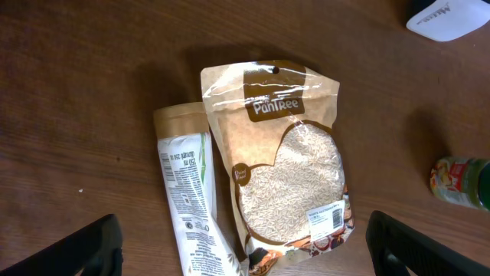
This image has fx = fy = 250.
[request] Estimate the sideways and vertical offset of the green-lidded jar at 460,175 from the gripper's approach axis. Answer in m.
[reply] Right: 0.285 metres, down: 0.114 metres.
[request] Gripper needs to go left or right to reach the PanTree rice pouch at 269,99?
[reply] Right.
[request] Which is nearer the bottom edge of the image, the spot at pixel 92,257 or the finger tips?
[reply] The spot at pixel 92,257.
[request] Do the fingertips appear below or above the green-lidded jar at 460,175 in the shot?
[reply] Below.
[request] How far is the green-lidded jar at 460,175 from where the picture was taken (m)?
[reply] 0.325 metres.
